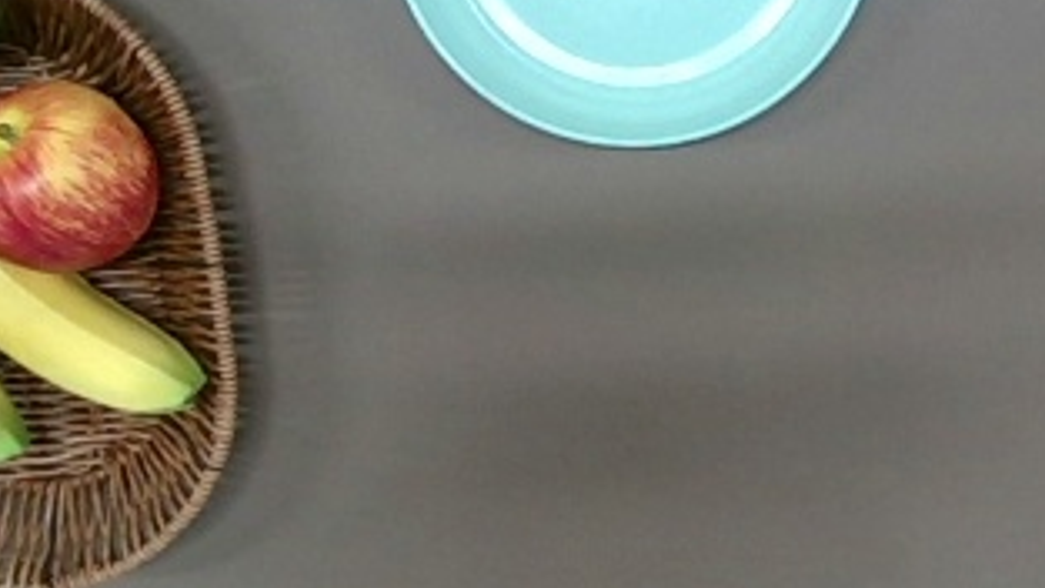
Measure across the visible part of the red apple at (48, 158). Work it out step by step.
Real size: about 7.2 cm
Endpoints: (48, 81), (48, 268)
Size in pixels = 268 - 81 = 187 px
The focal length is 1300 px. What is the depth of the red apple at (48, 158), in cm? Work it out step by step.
Distance from the camera = focal length * real size / size in pixels = 1300 * 7.2 / 187 = 50.1 cm
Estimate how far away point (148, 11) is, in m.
0.542
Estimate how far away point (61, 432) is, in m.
0.572
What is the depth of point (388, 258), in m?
0.563
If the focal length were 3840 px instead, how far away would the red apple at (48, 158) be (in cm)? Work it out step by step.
Distance from the camera = focal length * real size / size in pixels = 3840 * 7.2 / 187 = 147.9 cm
